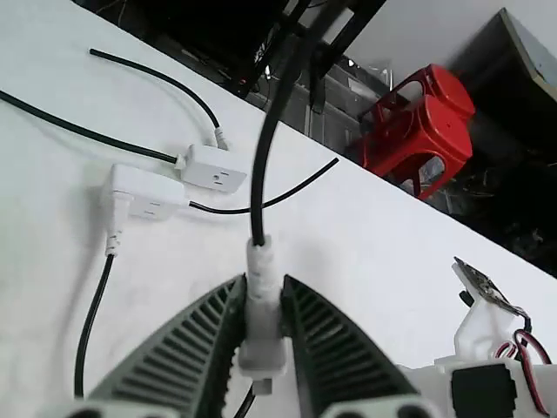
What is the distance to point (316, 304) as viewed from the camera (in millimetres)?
111

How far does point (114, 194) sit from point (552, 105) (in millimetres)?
2040

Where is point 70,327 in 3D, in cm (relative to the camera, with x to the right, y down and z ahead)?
(-11.7, 6.6, 22.1)

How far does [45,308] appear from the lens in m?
0.220

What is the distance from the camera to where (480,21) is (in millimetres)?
1907

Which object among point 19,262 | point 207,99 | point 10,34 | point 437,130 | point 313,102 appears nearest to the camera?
point 19,262

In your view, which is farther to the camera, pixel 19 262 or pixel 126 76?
pixel 126 76

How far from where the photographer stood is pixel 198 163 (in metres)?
0.300

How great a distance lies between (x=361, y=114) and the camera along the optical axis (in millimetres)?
2129

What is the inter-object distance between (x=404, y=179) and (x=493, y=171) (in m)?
0.510

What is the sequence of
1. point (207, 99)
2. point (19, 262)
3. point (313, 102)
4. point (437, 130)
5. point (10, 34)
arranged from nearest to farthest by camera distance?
point (19, 262) → point (10, 34) → point (207, 99) → point (437, 130) → point (313, 102)

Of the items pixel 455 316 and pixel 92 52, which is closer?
pixel 92 52

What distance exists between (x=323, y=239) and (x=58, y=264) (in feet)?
0.715

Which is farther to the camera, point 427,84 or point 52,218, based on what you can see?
point 427,84

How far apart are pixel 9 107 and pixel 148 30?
130.6cm

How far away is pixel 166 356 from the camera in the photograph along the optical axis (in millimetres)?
89

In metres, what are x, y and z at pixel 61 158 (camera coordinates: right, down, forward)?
(-0.149, -0.035, 0.271)

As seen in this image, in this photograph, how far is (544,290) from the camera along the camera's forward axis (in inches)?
21.85

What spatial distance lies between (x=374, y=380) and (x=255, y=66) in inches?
56.47

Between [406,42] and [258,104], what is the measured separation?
948 millimetres

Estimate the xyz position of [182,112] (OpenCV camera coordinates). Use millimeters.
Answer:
(-87, -88, 355)

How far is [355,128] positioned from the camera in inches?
80.09

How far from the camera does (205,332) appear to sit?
9.7 cm
